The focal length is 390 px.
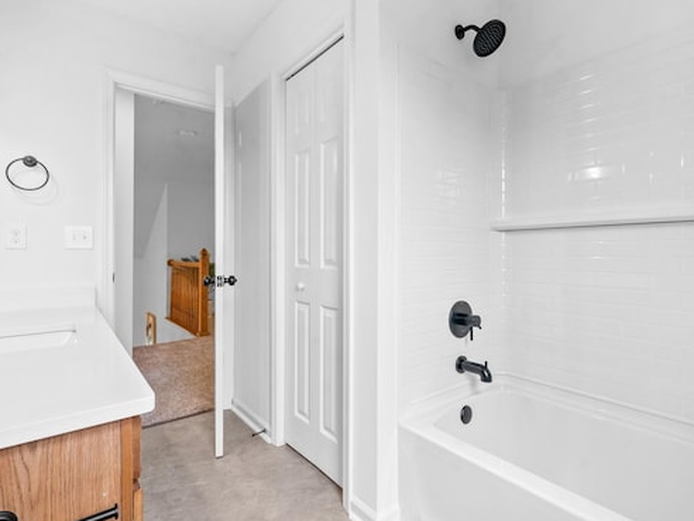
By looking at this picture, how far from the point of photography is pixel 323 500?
1.75 metres

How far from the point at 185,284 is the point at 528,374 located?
4696mm

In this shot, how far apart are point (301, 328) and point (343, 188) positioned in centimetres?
81

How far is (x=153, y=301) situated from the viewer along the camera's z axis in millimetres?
6045

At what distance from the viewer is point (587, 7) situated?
162 cm

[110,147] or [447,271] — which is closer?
[447,271]

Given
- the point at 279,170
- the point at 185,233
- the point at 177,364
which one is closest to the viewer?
the point at 279,170

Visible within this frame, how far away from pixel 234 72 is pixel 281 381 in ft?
6.79

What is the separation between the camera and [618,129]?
5.06ft

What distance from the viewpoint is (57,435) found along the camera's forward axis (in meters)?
0.69

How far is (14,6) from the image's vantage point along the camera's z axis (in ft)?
6.62

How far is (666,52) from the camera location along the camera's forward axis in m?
1.41

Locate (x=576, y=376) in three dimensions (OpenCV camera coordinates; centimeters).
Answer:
(101, 51, 170)

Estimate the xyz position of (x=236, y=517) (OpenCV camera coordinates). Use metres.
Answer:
(-0.44, 1.04, 1.66)

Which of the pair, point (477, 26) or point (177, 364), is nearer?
point (477, 26)

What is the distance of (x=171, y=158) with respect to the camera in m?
5.14

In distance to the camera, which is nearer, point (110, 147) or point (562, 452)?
point (562, 452)

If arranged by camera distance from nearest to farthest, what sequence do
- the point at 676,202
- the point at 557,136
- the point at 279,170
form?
the point at 676,202
the point at 557,136
the point at 279,170

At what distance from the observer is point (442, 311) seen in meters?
1.72

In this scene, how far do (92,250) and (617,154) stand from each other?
2.61 metres

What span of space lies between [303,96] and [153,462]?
2034 millimetres

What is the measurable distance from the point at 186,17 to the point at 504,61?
182 cm

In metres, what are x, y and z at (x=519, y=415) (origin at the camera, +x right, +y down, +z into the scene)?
(0.80, 0.72, 1.81)
